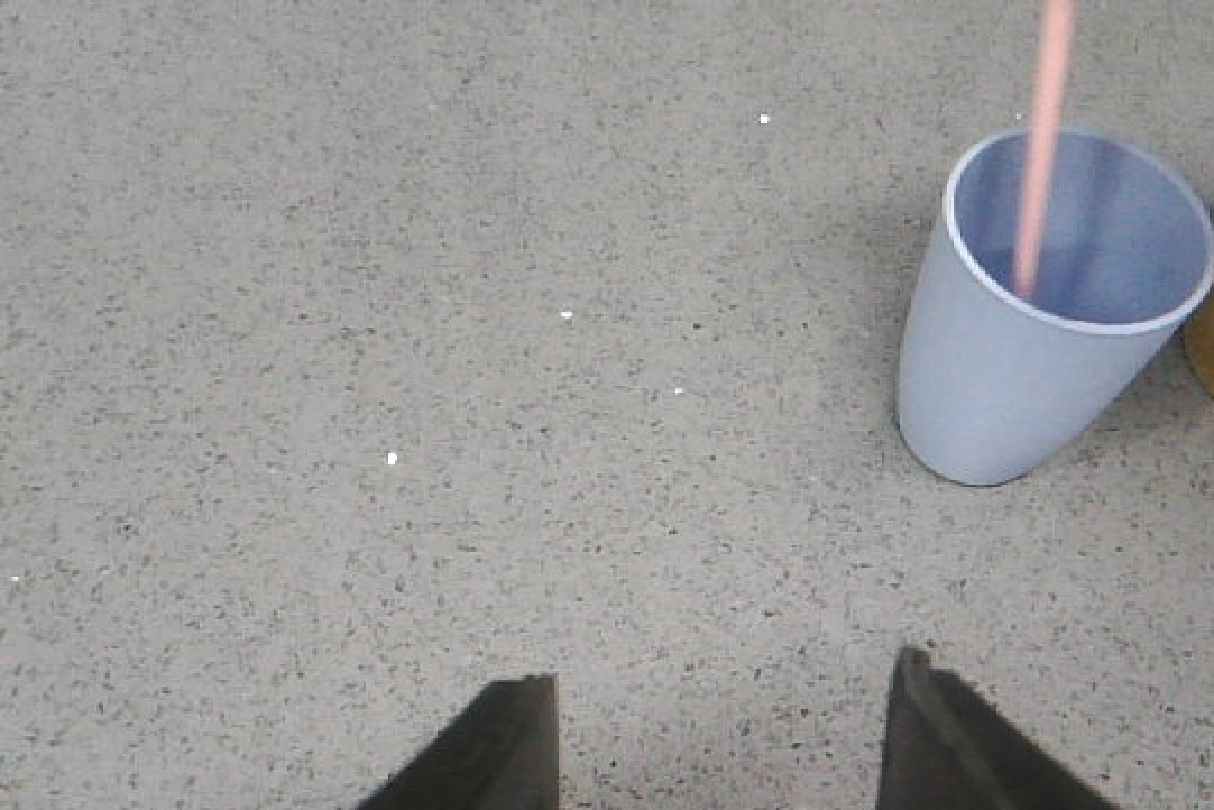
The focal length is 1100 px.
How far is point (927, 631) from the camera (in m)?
0.359
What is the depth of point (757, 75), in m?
0.487
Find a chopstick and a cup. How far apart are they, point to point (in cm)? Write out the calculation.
Chopstick: pixel (1037, 158), depth ~ 31.3 cm
Cup: pixel (988, 382), depth ~ 32.3 cm
Offset across the image ~ 6.3 cm
Depth offset = 32.3 - 31.3 = 1.0 cm
Total distance = sqrt(offset across the image**2 + depth offset**2) = sqrt(6.3**2 + 1.0**2) = 6.4 cm
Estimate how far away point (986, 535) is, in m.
0.379
